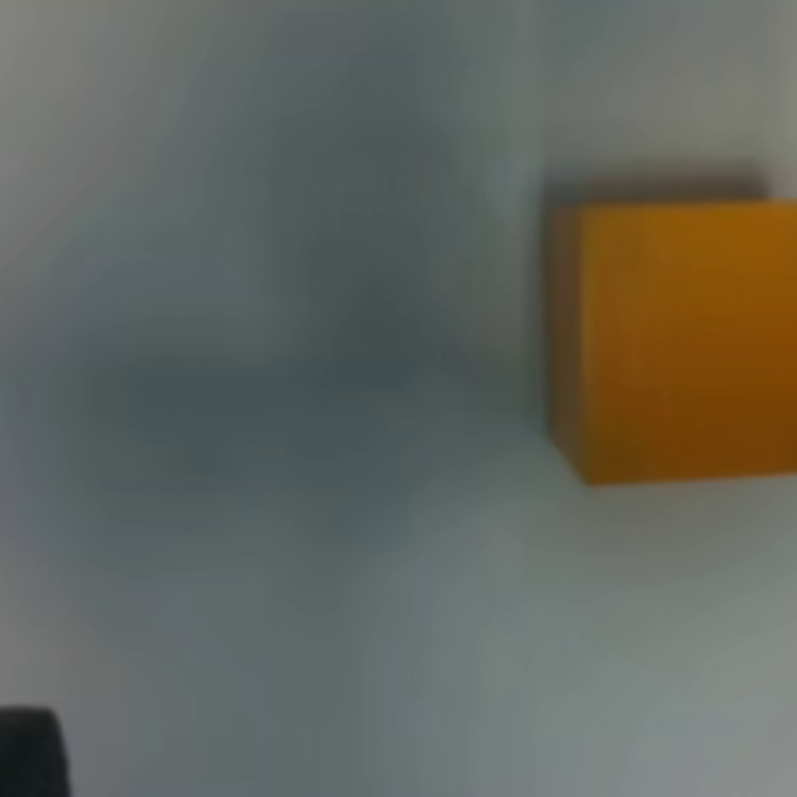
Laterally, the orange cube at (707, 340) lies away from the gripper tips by 21 millimetres to the right.
